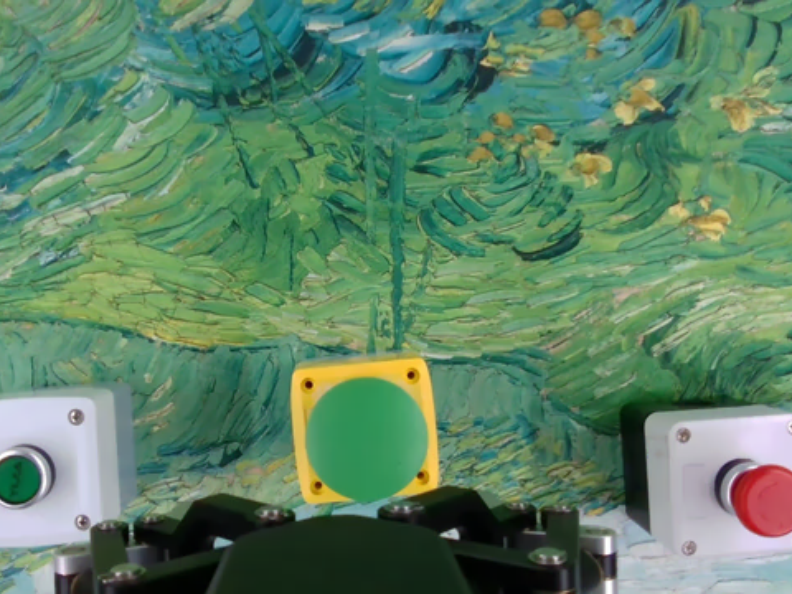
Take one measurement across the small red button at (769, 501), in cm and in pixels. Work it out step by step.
Actual size ≈ 3.4 cm
Edges: (769, 466), (769, 537)
Size in pixels = 537 - 466 = 71 px
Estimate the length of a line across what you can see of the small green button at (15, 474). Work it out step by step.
Actual size ≈ 2.3 cm
Edges: (15, 456), (15, 504)
Size in pixels = 504 - 456 = 48 px
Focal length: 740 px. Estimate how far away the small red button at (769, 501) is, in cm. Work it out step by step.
Depth = focal length × actual size / size in pixels = 740 × 3.4 / 71 = 35.4 cm
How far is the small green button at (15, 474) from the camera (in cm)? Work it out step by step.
Depth = focal length × actual size / size in pixels = 740 × 2.3 / 48 = 35.5 cm
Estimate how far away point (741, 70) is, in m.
0.449
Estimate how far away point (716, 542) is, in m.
0.386
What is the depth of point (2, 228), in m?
0.445
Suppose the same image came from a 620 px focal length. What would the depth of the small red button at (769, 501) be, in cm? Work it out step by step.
Depth = focal length × actual size / size in pixels = 620 × 3.4 / 71 = 29.7 cm
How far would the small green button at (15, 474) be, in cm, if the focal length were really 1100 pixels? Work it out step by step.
Depth = focal length × actual size / size in pixels = 1100 × 2.3 / 48 = 52.7 cm
